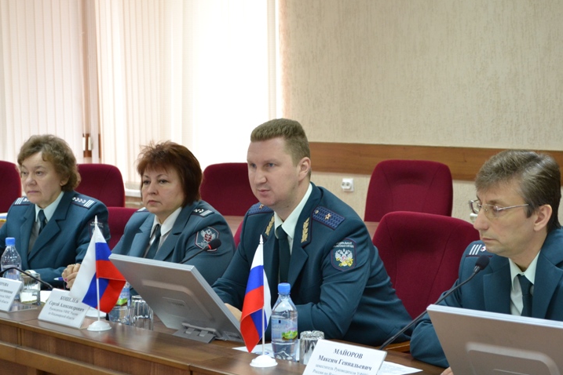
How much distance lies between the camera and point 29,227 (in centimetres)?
359

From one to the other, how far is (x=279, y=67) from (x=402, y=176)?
2.09 m

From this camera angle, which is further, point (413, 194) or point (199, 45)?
point (199, 45)

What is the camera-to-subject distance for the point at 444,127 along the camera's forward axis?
546cm

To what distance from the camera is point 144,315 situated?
2472 millimetres

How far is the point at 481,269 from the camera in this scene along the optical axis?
204cm

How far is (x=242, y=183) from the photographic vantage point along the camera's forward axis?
486 cm

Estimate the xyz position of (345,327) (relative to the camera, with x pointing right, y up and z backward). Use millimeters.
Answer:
(199, -433, -2344)

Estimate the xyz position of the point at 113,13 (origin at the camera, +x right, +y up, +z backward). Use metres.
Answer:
(-1.50, 1.56, -6.83)

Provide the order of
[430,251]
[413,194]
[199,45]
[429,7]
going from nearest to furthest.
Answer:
[430,251], [413,194], [429,7], [199,45]

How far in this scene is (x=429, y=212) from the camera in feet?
14.8

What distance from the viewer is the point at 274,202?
2.51 meters

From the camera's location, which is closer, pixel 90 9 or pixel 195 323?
pixel 195 323

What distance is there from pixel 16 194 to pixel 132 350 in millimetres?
3820

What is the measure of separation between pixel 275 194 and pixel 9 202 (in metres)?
3.57

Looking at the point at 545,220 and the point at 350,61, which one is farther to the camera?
the point at 350,61

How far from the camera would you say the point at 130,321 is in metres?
2.46

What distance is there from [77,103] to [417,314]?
16.4ft

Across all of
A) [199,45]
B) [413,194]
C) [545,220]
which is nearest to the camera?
[545,220]

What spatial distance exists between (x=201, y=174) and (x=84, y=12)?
448 cm

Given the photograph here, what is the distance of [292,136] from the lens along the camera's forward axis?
8.35 feet

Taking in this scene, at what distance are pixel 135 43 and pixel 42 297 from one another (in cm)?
429

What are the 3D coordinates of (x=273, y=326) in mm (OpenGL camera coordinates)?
(-21, -378, -2061)
